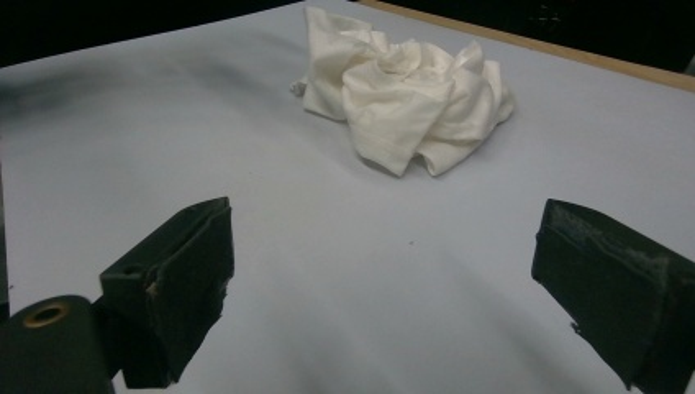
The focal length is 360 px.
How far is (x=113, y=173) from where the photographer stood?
0.257 meters

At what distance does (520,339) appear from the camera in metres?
0.153

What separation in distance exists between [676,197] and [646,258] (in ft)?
0.687

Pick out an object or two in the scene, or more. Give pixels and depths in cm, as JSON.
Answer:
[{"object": "cloth", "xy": [405, 87], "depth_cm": 23.9}]

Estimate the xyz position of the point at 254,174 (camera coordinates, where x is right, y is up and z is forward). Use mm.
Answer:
(-64, 15, 249)

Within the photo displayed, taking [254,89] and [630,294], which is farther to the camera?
[254,89]

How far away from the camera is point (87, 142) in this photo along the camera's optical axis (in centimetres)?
29.3

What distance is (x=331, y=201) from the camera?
22.5 centimetres

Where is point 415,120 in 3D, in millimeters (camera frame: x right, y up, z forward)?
(44, 48, 227)

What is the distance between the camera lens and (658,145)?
25.4 cm

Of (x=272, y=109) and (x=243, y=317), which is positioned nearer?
(x=243, y=317)

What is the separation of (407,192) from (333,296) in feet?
0.286

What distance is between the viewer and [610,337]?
69 millimetres

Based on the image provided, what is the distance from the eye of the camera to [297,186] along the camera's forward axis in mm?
238

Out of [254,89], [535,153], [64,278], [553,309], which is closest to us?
[553,309]

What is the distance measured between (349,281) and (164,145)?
199mm

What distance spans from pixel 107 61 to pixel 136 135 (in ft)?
0.711

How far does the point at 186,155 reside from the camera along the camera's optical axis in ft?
0.892
